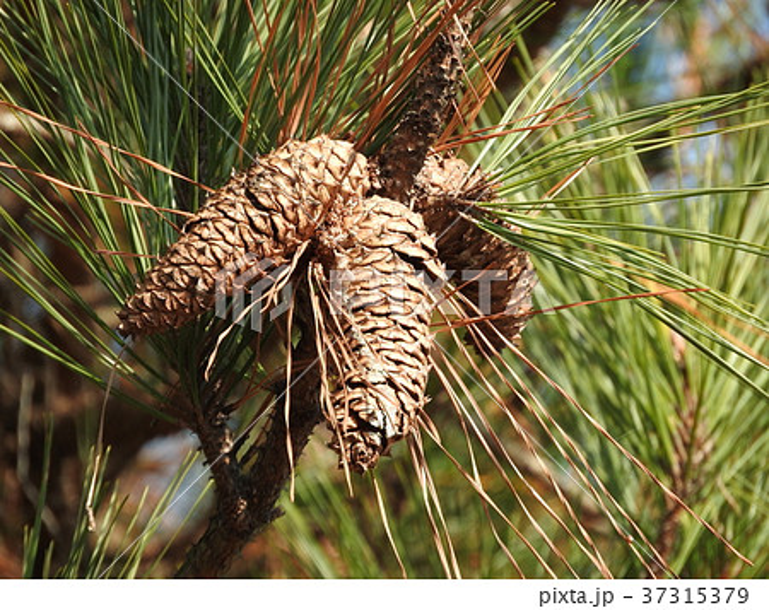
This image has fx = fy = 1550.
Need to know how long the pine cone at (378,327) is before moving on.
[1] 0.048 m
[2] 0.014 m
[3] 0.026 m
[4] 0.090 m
4
